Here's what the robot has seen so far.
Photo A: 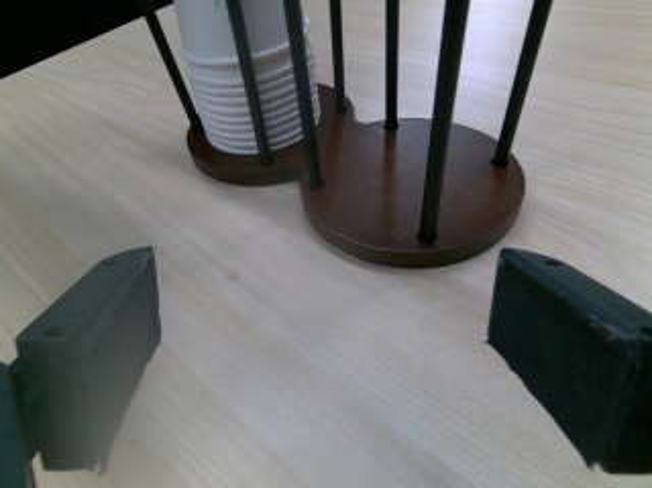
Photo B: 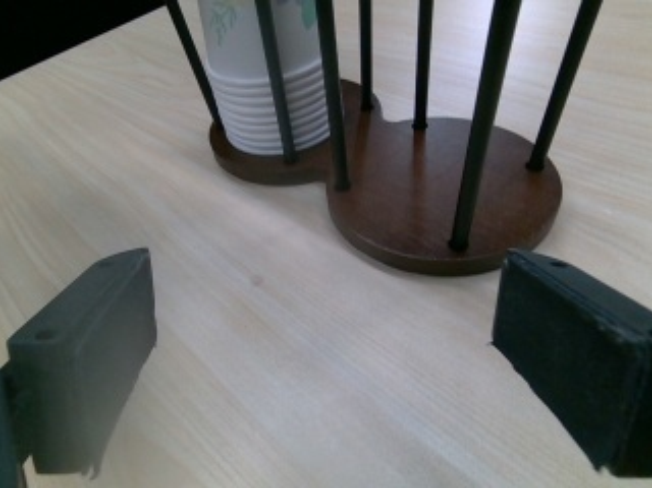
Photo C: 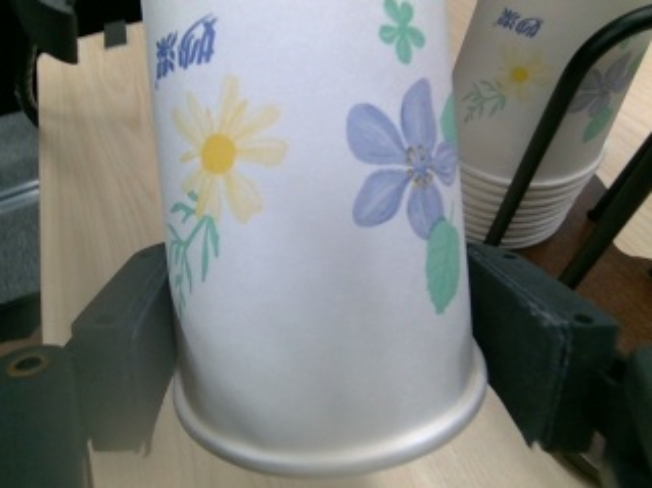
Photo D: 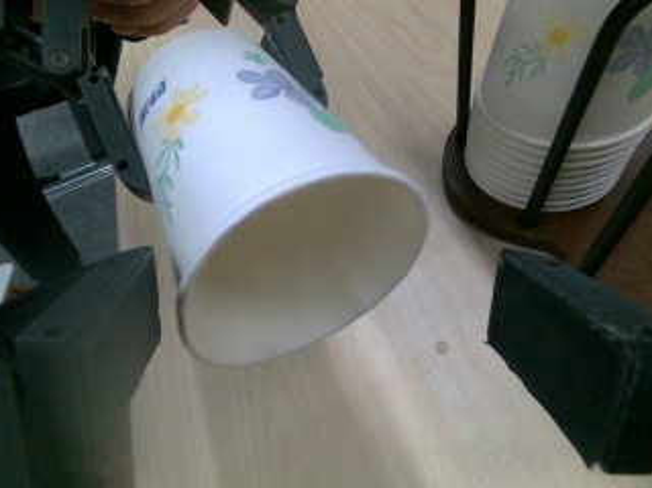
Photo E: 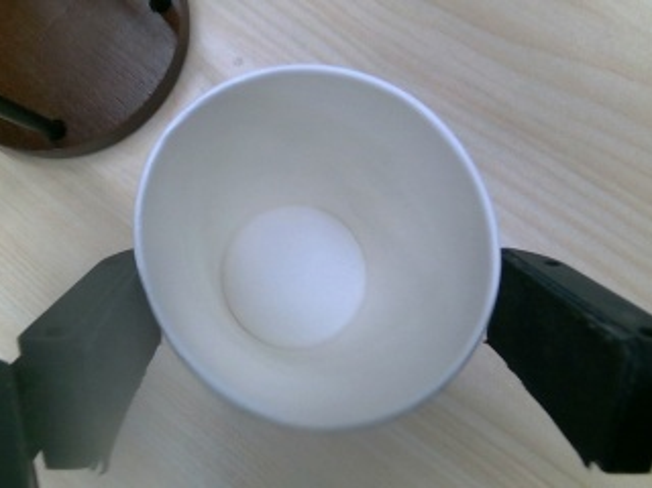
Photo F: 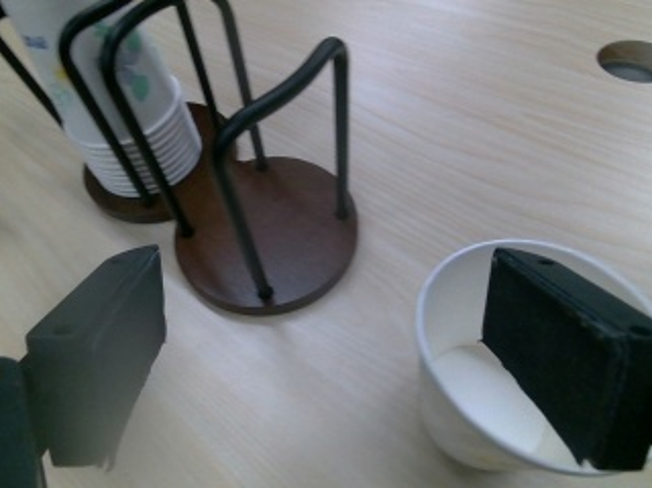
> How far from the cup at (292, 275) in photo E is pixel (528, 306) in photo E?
6.7 cm
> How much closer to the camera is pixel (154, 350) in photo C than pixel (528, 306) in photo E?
2.4 cm
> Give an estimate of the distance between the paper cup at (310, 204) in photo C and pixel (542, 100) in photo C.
13.9 cm
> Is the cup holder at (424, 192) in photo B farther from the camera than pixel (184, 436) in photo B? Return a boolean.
True
